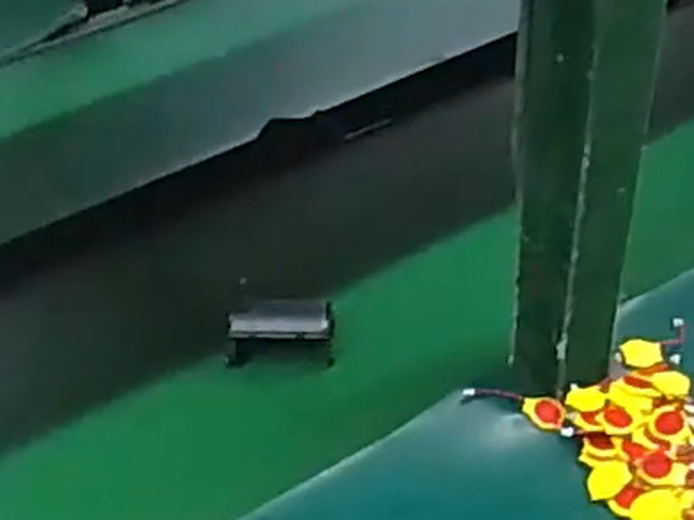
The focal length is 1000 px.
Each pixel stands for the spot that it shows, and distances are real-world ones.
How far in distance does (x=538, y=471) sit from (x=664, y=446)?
6.8 cm

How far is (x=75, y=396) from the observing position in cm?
78.4

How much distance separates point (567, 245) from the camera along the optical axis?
52.3 centimetres

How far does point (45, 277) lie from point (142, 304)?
84mm

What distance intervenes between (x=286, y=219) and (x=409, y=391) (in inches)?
10.87

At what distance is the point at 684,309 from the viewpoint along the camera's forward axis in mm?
664

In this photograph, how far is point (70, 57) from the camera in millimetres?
1067

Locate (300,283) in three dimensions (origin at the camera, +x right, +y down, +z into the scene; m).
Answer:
(-0.040, 0.021, 0.860)

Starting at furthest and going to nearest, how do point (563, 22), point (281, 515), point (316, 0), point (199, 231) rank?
point (316, 0) > point (199, 231) > point (281, 515) > point (563, 22)

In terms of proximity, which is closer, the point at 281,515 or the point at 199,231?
the point at 281,515

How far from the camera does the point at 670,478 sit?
534 millimetres

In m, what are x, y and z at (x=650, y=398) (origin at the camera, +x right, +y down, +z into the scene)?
(0.170, 0.079, 0.569)

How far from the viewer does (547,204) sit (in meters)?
0.522

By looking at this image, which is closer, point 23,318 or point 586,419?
point 586,419

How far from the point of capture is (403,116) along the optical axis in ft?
2.862

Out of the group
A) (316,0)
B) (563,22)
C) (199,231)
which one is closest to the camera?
(563,22)

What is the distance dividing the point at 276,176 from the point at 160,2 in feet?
1.304

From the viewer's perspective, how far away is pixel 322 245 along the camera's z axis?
34.05 inches

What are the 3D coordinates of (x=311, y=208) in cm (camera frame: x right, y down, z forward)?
(-3.1, -4.3, 86.4)

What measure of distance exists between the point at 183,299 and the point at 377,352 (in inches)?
9.67

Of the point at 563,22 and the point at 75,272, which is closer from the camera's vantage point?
the point at 563,22

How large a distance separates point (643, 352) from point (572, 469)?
0.097 meters

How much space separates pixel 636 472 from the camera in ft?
1.777
